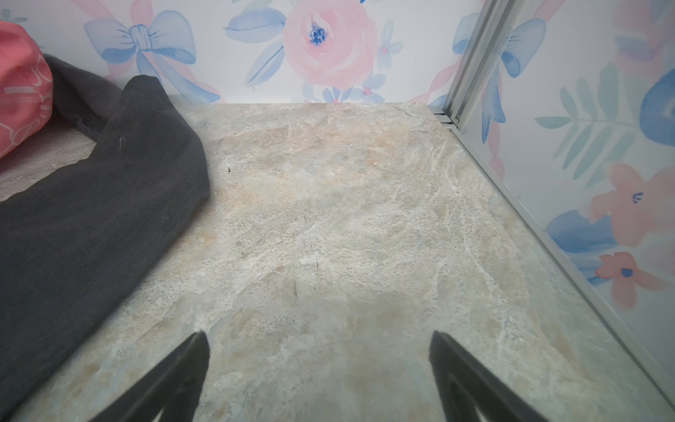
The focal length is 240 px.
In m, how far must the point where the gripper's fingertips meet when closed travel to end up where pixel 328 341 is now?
0.079

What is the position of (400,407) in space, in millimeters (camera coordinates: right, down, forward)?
(49, 112, 144)

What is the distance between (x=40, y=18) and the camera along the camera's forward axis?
31.2 centimetres

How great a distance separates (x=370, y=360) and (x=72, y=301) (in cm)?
21.2

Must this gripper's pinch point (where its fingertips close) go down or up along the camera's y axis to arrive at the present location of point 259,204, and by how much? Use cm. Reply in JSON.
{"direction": "up", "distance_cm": 5.7}

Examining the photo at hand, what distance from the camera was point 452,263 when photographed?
0.684ft

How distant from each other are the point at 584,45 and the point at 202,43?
470 mm

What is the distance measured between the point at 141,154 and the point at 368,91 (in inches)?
13.69

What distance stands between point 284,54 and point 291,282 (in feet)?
1.091

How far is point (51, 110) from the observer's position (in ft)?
0.909

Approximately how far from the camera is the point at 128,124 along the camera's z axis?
0.875ft

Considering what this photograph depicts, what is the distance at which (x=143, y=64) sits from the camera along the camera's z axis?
0.359 m

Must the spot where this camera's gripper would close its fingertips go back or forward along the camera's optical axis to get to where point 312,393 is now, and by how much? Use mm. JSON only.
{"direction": "forward", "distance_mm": 52}

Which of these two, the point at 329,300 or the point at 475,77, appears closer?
the point at 329,300

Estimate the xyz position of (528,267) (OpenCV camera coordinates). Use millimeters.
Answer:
(185, 47, 210)

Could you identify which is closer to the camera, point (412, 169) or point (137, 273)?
point (137, 273)

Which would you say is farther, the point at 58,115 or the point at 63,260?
the point at 58,115

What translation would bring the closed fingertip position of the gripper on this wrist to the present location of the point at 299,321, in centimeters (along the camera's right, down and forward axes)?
(-1.4, 2.5, 7.8)

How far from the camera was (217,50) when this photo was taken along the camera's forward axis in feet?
1.165

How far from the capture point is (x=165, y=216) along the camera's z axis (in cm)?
21.0

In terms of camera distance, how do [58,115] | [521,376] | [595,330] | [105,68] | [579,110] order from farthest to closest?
[105,68]
[58,115]
[579,110]
[595,330]
[521,376]

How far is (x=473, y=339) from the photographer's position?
0.557ft

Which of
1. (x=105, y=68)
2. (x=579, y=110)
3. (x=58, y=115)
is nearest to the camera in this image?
(x=579, y=110)

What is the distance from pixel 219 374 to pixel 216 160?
0.213 m

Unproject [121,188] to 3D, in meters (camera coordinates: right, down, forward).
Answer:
(-0.197, -0.021, 0.235)

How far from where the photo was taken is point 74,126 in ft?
1.008

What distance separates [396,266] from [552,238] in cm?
23.6
